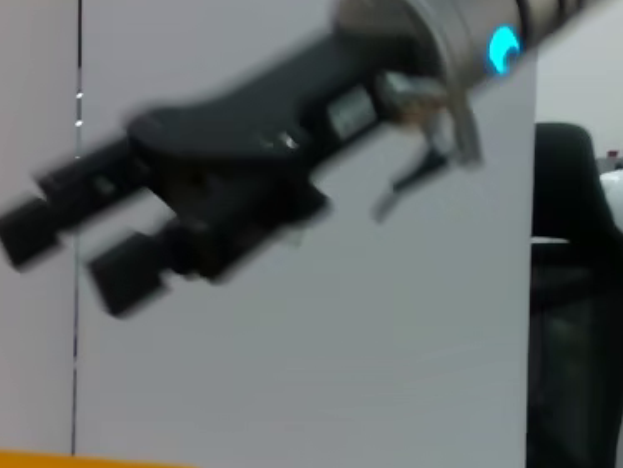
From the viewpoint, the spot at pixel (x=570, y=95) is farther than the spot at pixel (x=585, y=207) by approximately 108.4cm.
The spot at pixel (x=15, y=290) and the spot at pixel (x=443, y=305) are 35.1cm apart.
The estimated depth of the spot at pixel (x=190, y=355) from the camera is 88.2cm.
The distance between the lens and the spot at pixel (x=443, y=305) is 83.8cm.
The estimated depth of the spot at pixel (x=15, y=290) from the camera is 82.2cm.
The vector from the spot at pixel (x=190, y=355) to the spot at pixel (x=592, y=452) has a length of 86.0cm.
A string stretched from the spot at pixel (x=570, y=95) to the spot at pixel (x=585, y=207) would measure 115.4cm.
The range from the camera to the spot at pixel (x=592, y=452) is 152.6cm.
